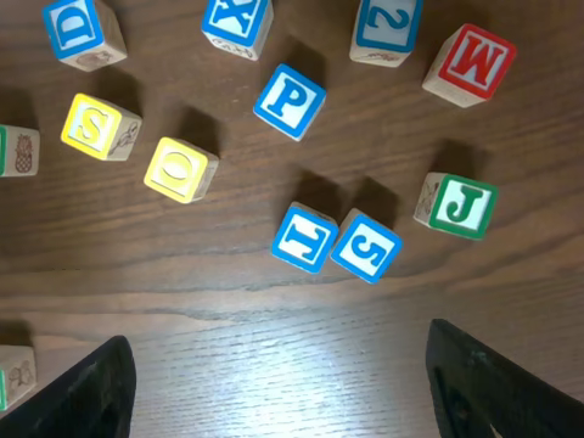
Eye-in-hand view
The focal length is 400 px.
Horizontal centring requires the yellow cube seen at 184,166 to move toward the right.
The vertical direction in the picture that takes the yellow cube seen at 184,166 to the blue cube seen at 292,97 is up.
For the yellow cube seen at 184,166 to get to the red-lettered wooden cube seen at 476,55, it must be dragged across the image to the right.
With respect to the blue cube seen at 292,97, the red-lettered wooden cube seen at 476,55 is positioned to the right in the frame.
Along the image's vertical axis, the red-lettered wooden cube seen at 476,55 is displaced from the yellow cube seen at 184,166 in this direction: up.
